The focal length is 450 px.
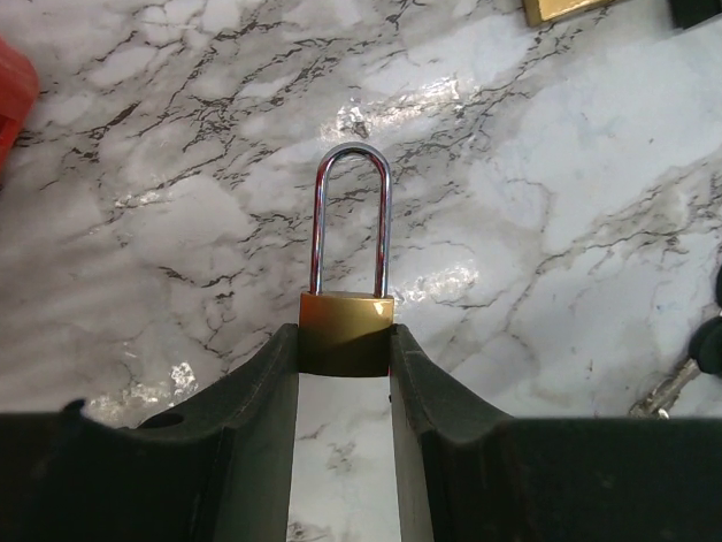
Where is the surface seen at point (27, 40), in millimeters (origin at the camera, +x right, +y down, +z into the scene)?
(-112, -77, 152)

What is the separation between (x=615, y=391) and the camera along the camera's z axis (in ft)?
0.730

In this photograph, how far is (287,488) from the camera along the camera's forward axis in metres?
0.118

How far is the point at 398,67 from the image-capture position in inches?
6.91

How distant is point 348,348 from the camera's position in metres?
0.141

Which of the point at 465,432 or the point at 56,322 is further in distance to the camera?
the point at 56,322

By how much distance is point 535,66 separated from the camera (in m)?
0.186

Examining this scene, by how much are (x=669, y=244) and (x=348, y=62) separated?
0.172m

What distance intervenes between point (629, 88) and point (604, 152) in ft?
0.096

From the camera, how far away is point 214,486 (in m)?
0.063

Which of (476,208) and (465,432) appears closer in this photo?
(465,432)

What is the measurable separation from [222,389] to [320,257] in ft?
0.217

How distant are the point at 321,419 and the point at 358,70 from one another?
144mm

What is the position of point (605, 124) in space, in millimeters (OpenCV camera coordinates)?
(107, -64, 196)

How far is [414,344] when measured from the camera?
0.397ft

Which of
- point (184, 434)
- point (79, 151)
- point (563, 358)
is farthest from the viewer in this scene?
point (563, 358)

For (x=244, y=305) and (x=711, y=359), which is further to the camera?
(x=711, y=359)

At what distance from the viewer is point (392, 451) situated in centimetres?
20.5

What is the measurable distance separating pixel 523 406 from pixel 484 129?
12.9 centimetres

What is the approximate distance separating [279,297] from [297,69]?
0.087 metres

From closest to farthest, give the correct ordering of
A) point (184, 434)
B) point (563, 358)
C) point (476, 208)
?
1. point (184, 434)
2. point (476, 208)
3. point (563, 358)

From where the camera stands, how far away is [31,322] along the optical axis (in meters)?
0.166

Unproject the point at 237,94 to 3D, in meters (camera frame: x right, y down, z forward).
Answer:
(-0.046, -0.065, 0.166)
